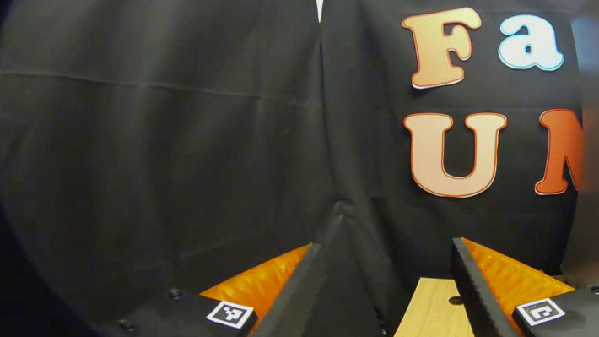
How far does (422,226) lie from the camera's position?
919mm

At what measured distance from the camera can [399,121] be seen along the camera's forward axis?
891 mm

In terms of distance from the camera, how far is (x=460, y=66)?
0.724 meters

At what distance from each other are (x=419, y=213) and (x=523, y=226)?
391 millimetres

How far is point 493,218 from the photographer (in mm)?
736

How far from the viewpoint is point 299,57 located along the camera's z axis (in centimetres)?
84.6

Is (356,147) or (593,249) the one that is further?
(356,147)

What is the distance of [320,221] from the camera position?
3.131ft

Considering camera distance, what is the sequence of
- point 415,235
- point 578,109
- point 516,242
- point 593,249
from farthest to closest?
point 415,235, point 516,242, point 578,109, point 593,249

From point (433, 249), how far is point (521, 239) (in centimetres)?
33.9

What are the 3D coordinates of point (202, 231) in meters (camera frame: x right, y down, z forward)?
(-0.217, 0.157, 0.547)

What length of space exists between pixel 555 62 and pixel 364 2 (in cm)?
80.1

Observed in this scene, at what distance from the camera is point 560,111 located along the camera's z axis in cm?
52.8

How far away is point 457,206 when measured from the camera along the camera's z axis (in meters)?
0.820

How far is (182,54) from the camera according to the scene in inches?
18.83

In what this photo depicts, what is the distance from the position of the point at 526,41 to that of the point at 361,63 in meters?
0.636

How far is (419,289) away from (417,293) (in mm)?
32

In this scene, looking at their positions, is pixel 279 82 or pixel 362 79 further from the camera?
pixel 362 79

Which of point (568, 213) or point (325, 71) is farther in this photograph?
point (325, 71)

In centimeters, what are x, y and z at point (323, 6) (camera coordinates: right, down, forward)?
(5.3, -75.5, 93.9)

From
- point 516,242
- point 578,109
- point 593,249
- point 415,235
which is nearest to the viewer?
point 593,249

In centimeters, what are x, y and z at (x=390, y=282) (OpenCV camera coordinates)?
(34.7, 58.5, 105.2)

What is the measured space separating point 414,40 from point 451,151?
0.479 meters
